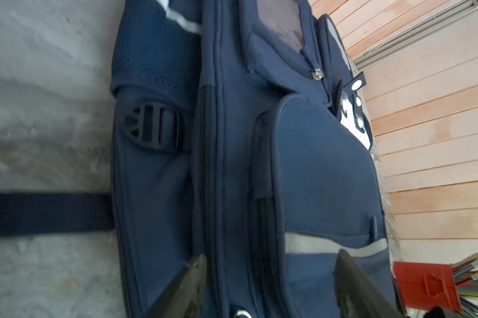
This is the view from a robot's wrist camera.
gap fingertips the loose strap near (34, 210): 141 mm
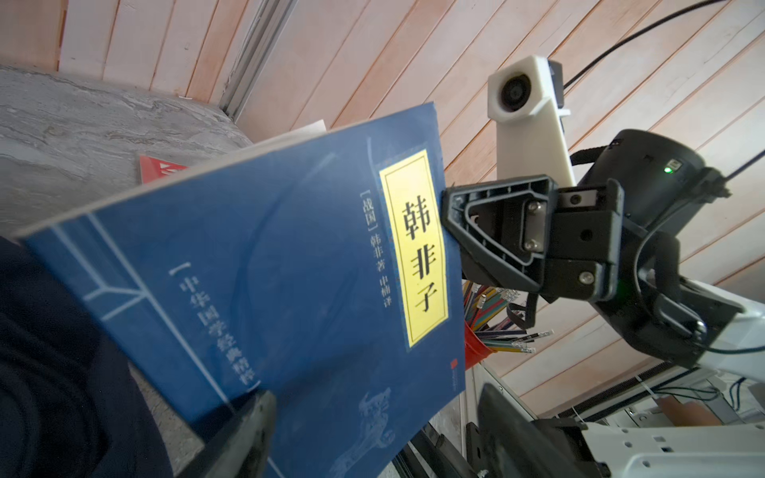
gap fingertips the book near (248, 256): 62 mm
